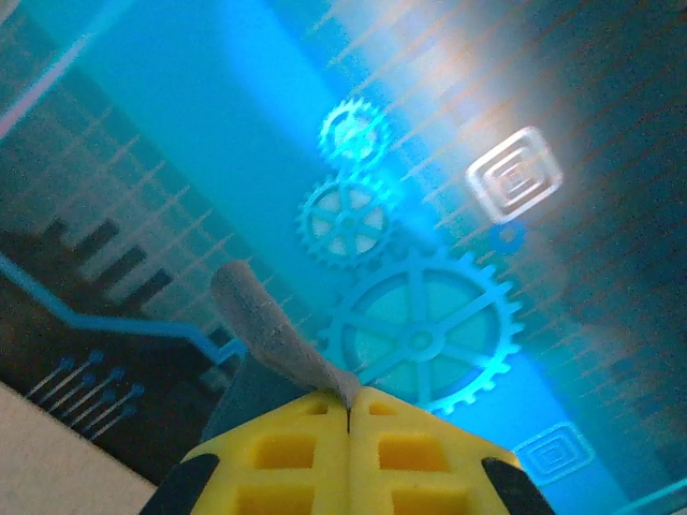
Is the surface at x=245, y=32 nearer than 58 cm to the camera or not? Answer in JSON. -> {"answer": true}
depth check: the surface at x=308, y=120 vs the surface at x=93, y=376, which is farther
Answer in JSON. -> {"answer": "surface at x=93, y=376"}
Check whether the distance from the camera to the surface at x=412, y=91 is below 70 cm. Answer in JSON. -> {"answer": true}
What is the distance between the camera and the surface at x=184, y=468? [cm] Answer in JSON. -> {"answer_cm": 6}
